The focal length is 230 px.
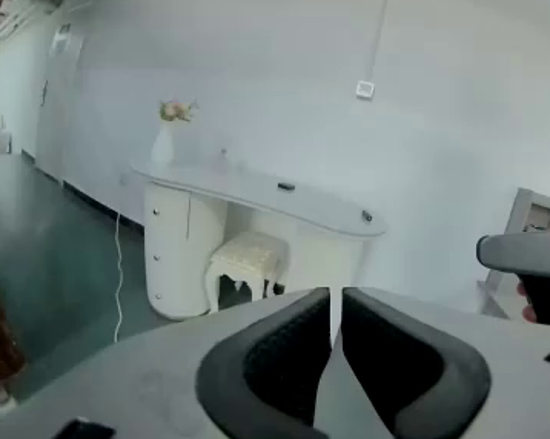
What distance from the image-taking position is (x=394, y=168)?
1.061 m

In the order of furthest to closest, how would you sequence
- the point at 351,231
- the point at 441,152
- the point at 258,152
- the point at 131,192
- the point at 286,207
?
the point at 131,192
the point at 258,152
the point at 441,152
the point at 286,207
the point at 351,231

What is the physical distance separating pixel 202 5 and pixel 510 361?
1993 millimetres

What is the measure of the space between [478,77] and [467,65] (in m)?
0.089

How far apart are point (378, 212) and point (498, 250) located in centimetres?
111.2

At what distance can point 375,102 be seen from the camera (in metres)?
1.003

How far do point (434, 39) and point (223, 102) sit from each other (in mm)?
1277

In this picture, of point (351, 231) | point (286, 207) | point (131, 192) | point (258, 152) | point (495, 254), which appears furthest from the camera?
point (131, 192)

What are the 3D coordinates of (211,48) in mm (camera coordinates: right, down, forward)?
(-466, -1070, 1261)

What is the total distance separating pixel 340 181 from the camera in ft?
3.892

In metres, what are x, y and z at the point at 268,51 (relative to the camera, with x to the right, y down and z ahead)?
(-0.082, -0.958, 1.136)

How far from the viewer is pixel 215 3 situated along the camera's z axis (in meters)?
1.170

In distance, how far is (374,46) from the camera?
919 mm

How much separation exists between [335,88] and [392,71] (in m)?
0.319

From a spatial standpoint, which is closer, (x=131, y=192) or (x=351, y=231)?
(x=351, y=231)

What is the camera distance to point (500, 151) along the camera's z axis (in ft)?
2.671

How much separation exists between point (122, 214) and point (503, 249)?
2.336 meters

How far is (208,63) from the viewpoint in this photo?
1296mm

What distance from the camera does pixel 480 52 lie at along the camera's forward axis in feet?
2.304

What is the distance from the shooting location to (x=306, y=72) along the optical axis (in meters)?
1.092

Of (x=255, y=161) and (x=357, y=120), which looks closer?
(x=357, y=120)

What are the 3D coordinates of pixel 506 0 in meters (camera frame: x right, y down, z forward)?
(1.251, -1.209, 0.511)

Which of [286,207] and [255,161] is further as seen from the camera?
[255,161]
